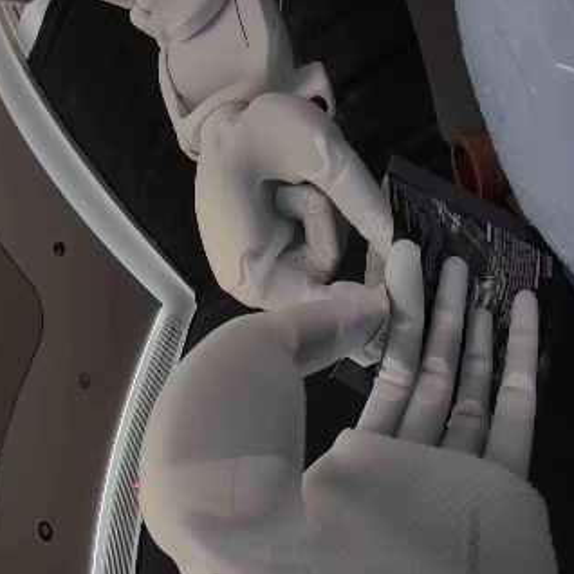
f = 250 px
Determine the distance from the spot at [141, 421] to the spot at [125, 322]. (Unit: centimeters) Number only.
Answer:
44.8
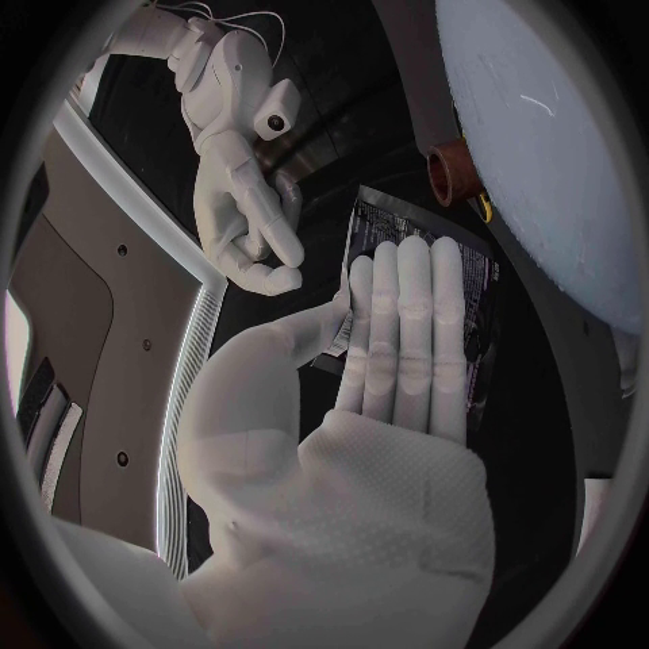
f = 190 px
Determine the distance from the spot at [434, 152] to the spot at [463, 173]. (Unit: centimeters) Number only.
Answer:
5.1
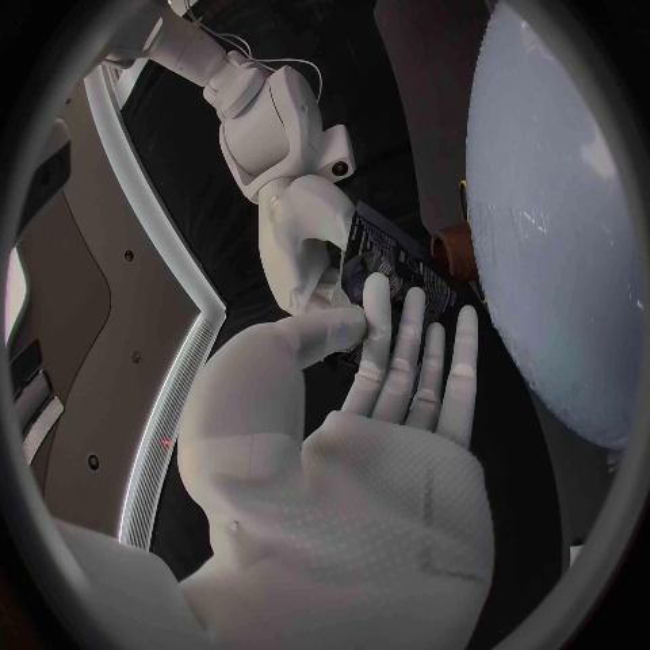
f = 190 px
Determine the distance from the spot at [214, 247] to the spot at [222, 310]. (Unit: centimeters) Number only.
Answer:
50.5
